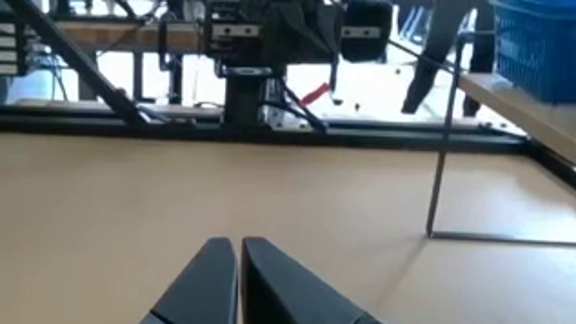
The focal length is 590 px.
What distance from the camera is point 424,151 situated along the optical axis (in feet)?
2.353

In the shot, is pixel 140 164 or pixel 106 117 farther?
pixel 106 117

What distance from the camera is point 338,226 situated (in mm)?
530

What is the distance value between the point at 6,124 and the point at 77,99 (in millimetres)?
114

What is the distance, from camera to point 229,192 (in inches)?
22.57

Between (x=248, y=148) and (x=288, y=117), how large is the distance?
0.087 metres

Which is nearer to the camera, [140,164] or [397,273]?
[397,273]

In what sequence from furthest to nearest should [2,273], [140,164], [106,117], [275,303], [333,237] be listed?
1. [106,117]
2. [140,164]
3. [333,237]
4. [2,273]
5. [275,303]

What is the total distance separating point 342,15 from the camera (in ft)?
1.886

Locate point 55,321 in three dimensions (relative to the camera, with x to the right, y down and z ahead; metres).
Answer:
(-0.153, 0.105, 0.369)

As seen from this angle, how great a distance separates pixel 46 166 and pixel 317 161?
29.3 cm

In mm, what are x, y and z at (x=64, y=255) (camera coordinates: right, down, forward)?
(-175, 73, 441)

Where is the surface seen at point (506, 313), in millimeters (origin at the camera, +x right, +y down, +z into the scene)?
(148, 105, 433)

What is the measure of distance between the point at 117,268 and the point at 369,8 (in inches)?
13.97

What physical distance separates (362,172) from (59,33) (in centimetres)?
37.4

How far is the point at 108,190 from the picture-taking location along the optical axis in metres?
0.554

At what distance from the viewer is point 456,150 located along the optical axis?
0.735 meters

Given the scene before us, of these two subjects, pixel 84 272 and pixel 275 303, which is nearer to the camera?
pixel 275 303

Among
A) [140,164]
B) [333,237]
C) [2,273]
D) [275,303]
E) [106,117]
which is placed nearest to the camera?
[275,303]

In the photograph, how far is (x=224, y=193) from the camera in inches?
22.35

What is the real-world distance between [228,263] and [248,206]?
1.499ft

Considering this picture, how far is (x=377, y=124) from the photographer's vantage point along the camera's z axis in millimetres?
754

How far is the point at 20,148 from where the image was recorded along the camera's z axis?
2.078ft
